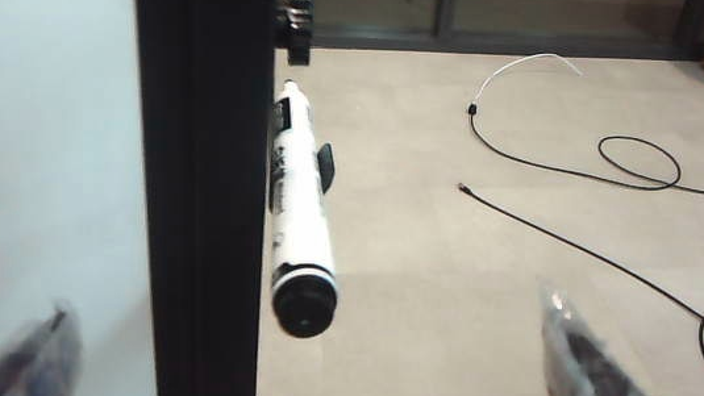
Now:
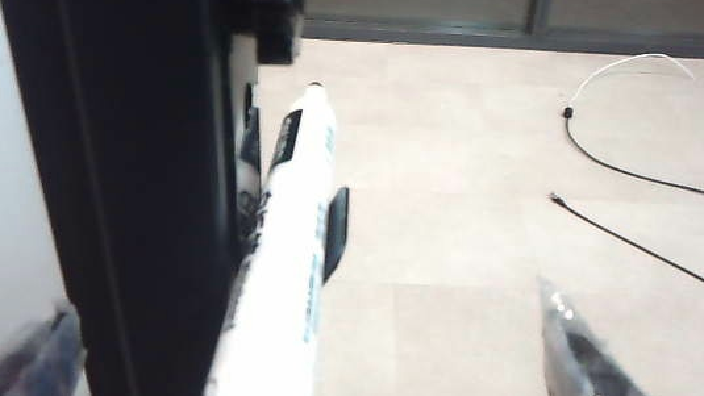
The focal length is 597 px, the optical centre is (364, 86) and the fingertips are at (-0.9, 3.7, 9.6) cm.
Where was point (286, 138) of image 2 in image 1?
[282, 116]
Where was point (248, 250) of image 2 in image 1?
[278, 176]
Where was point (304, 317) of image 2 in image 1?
[319, 207]
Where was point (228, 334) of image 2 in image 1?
[282, 215]
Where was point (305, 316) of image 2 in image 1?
[319, 206]
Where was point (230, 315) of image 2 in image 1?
[278, 207]
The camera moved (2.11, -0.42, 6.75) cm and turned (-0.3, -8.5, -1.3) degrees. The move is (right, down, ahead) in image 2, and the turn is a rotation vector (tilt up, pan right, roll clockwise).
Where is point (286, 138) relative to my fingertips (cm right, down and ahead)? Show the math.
Same point in image 1: (282, 116)
Lens distortion: small
Corrected for the turn = (282, 116) rotated by (0.3, 8.5, 1.3) degrees = (370, 112)
Shift in x = 370 - 286 = 84 px
Pixels from centre = 370 - 364 = 6 px
Depth = (focal length * move right - pixels from centre * move ahead) / shift = (597 * 2.11 - 6 * 6.75) / 84 = (1259.67 - 40.5) / 84 = 1219.17 / 84 = 14.5 cm
Right of the camera = (x - centre x) * depth / focal length = (286 - 364) * 14.5 / 597 = -1.9 cm
Down from the camera = (y - centre y) * depth / focal length = (138 - 86) * 14.5 / 597 = 1.3 cm
Offset = (right, down, depth) - fingertips = (-1.9, 1.3, 14.5) - (-0.9, 3.7, 9.6) = (-1.0, -2.4, 4.9) cm
Is that point where the fingertips would close? no
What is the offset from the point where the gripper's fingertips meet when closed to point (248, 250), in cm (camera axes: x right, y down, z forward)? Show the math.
Same point in image 1: (278, 176)
Lens distortion: small
Corrected for the turn = (278, 176) rotated by (0.3, 8.5, 1.3) degrees = (365, 171)
Shift in x = 365 - 248 = 117 px
Pixels from centre = 365 - 364 = 1 px
Depth = (focal length * move right - pixels from centre * move ahead) / shift = (597 * 2.11 - 1 * 6.75) / 117 = (1259.67 - 6.75) / 117 = 1252.92 / 117 = 10.7 cm
Right of the camera = (x - centre x) * depth / focal length = (248 - 364) * 10.7 / 597 = -2.1 cm
Down from the camera = (y - centre y) * depth / focal length = (250 - 86) * 10.7 / 597 = 2.9 cm
Offset = (right, down, depth) - fingertips = (-2.1, 2.9, 10.7) - (-0.9, 3.7, 9.6) = (-1.2, -0.8, 1.1) cm
Is that point where the fingertips would close? maybe
